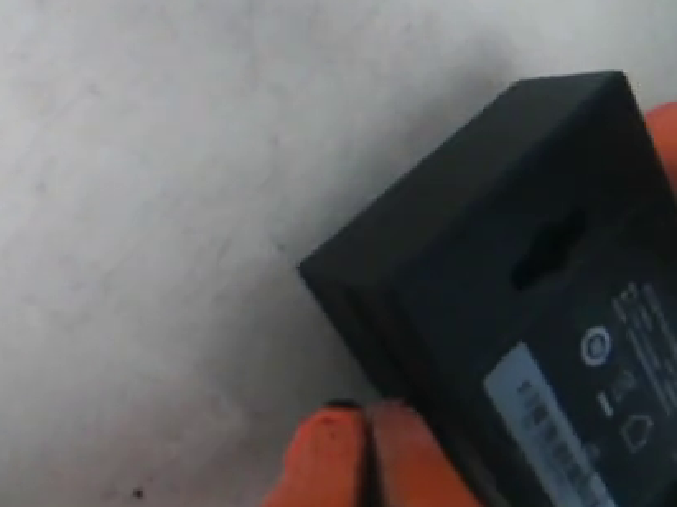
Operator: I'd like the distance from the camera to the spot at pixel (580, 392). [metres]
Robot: 0.119
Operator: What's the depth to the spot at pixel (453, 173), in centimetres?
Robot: 12.3
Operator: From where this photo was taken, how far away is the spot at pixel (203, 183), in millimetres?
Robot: 127
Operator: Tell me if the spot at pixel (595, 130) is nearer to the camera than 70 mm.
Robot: Nope.
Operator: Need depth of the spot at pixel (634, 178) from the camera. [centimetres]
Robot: 12.2
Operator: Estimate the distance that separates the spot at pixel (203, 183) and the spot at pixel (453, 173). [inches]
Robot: 1.5
